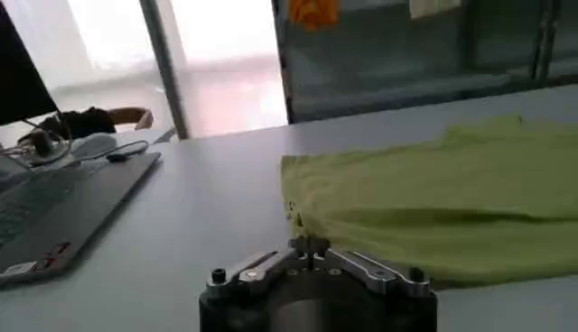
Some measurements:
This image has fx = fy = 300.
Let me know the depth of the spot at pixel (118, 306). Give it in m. 0.250
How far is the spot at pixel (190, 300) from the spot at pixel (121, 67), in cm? 188.9
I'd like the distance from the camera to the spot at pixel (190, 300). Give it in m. 0.244
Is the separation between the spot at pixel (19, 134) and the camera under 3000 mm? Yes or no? Yes
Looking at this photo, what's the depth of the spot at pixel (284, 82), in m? 1.498
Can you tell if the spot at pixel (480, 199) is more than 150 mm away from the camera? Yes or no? Yes
